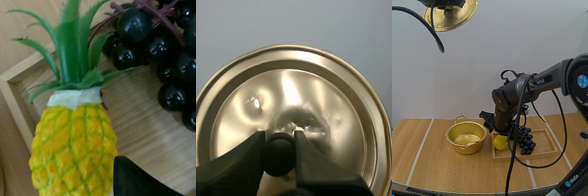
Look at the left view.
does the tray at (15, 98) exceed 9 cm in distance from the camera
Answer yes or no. yes
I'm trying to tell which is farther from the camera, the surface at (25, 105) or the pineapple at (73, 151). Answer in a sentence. Comparing the surface at (25, 105) with the pineapple at (73, 151), the object at greater depth is the surface at (25, 105).
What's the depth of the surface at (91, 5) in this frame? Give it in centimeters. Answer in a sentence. The surface at (91, 5) lies at roughly 20.9 cm from the camera.
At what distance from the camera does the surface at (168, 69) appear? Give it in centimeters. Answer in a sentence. From the viewpoint of this photo, the surface at (168, 69) is 15.3 cm away.
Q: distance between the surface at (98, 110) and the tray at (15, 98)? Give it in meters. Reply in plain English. Straight-line distance, the surface at (98, 110) to the tray at (15, 98): 0.078 m.
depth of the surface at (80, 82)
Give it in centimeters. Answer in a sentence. From the viewpoint of this photo, the surface at (80, 82) is 14.1 cm away.
